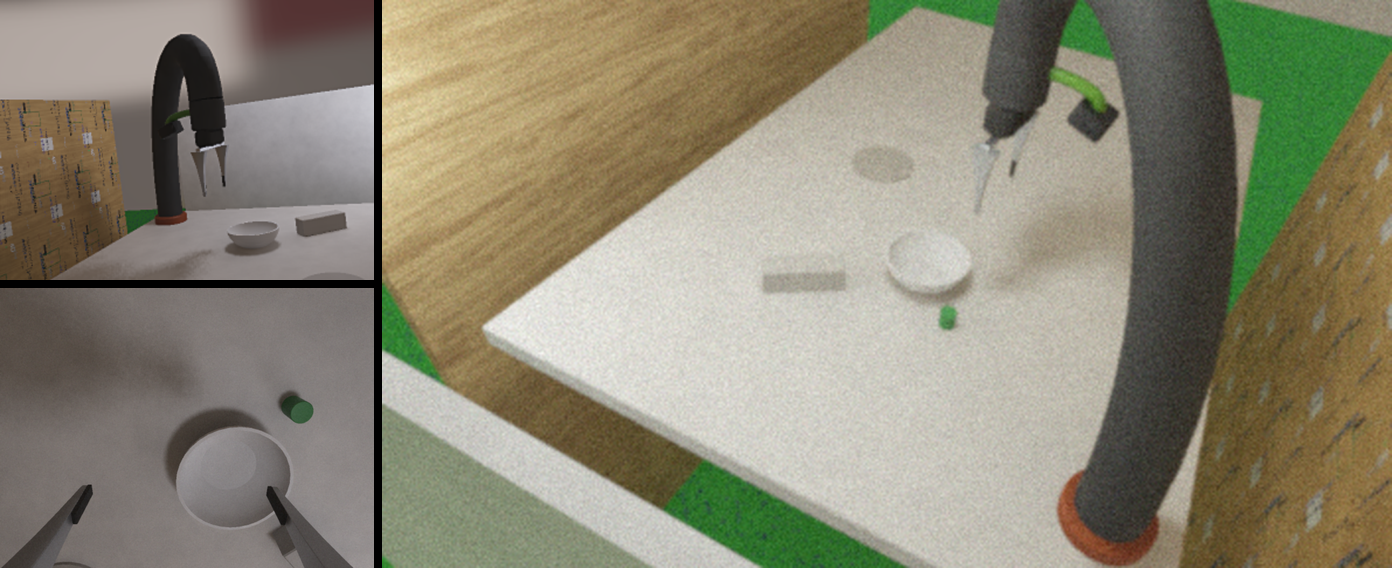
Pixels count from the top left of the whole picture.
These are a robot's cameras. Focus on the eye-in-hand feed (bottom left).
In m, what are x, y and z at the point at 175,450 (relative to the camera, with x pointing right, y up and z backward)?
(-0.012, -0.023, -0.263)

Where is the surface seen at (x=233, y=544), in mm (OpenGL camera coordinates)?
(54, -137, -307)

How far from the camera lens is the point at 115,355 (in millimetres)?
231

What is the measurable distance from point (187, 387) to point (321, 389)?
4.95 inches

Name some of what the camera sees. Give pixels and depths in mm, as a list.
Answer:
- bowl [233, 477]: 271 mm
- cylinder [297, 409]: 229 mm

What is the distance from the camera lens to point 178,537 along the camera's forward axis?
0.301 m

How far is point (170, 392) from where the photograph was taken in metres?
0.243

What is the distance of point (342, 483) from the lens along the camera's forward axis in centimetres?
28.2

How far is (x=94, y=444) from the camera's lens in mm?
259

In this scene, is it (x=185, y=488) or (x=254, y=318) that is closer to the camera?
(x=254, y=318)

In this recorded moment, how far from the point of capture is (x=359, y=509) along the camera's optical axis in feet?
0.965

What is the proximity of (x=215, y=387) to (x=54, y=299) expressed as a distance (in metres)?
0.153

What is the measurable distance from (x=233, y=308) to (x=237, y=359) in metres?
0.042

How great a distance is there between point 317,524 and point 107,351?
11.49 inches

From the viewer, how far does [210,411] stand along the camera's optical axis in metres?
0.251

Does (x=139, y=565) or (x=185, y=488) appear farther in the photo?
(x=139, y=565)

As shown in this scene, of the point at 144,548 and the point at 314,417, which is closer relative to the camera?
the point at 314,417

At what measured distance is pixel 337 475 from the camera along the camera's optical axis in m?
0.278
